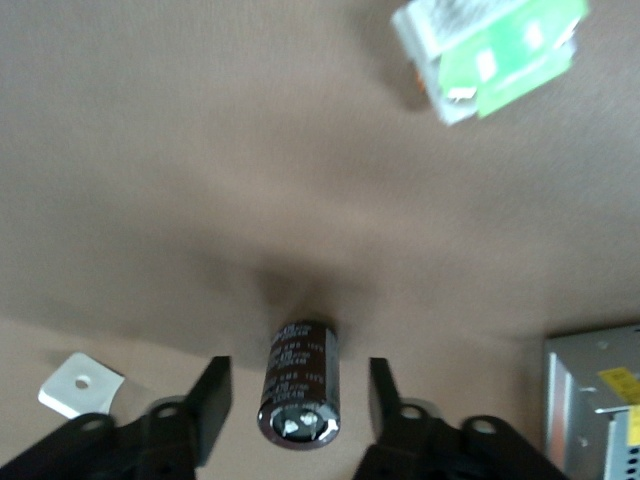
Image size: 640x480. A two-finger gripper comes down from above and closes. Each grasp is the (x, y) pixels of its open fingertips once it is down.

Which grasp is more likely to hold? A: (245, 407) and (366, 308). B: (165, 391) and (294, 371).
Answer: A

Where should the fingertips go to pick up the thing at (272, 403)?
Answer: [[240, 357], [364, 367]]

